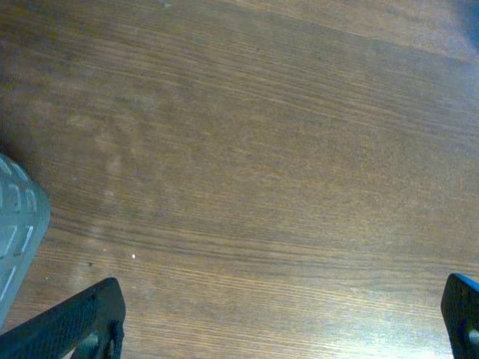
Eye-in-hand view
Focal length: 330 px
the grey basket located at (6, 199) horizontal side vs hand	left
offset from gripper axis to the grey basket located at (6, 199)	left by 7.2 inches / down by 1.3 inches
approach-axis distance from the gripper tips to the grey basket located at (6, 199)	4.4 inches
